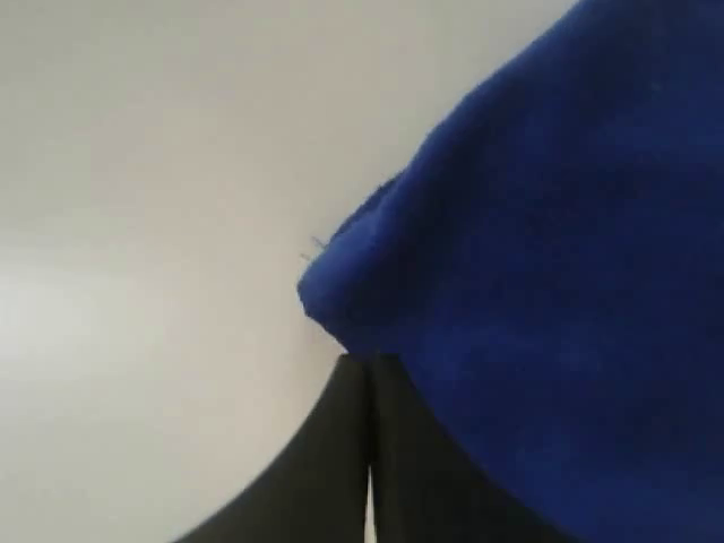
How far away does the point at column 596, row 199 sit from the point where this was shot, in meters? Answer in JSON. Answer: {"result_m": 0.181}
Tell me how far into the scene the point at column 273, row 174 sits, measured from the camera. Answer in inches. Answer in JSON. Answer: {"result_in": 8.5}
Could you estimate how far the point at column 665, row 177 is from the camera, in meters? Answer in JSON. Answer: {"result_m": 0.176}
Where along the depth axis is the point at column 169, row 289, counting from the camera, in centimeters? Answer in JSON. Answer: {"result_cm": 21.9}
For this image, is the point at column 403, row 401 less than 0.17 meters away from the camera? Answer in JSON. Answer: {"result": true}
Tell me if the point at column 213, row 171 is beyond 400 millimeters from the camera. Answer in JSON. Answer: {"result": false}
